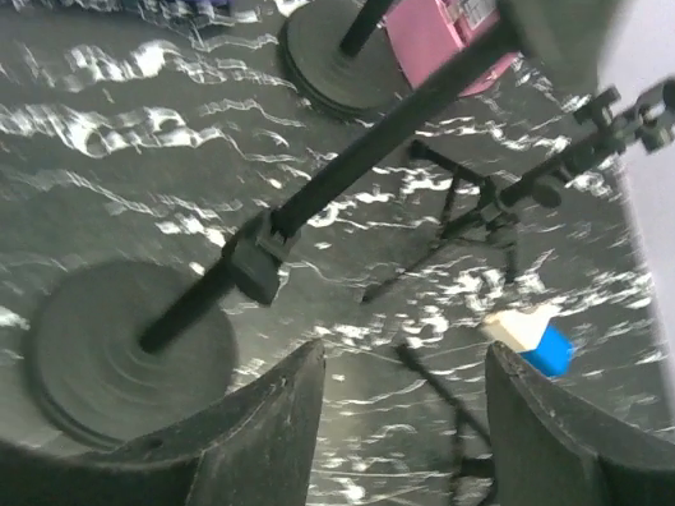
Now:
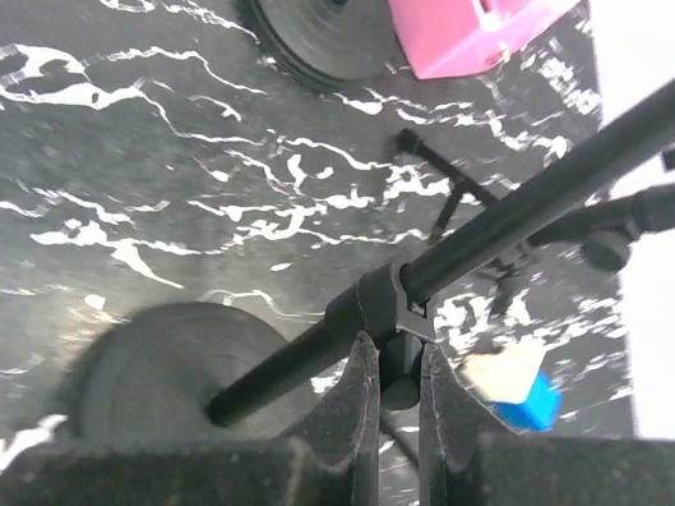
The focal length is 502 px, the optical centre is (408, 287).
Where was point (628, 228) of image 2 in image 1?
[561, 172]
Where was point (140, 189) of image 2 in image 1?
[224, 196]
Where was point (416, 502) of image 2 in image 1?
[449, 432]
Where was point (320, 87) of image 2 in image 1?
[345, 116]
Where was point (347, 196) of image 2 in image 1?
[372, 193]
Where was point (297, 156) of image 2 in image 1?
hidden
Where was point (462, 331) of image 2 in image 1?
[479, 296]
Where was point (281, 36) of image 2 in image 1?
[313, 84]
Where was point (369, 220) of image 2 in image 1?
[392, 210]
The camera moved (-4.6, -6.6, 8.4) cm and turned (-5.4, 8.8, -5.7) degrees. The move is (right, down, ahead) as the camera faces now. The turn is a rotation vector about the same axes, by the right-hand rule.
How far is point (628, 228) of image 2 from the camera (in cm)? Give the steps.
Same point in image 1: (561, 172)
Lens distortion: small
With the camera's turn undone = (561, 172) rotated by (5.4, -8.8, 5.7) degrees = (495, 138)
Shift in x = 495 - 628 = -133 px
Pixels from centre = 495 - 408 = 87 px
Depth = (focal length · move right - pixels from centre · move ahead) / shift = (502 · (-4.6) - 87 · 8.4) / (-133) = (-2309.2 - 730.8) / (-133) = -3040 / (-133) = 22.9 cm
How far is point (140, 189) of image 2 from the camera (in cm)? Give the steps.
Same point in image 1: (224, 196)
Lens distortion: small
With the camera's turn undone = (224, 196) rotated by (5.4, -8.8, 5.7) degrees = (138, 114)
Shift in y = 114 - 189 = -75 px
Pixels from centre = 114 - 287 = -173 px
Depth = (focal length · move down - pixels from centre · move ahead) / shift = (502 · (-6.6) - (-173) · 8.4) / (-75) = (-3313.2 - (-1453.2)) / (-75) = -1860 / (-75) = 24.8 cm
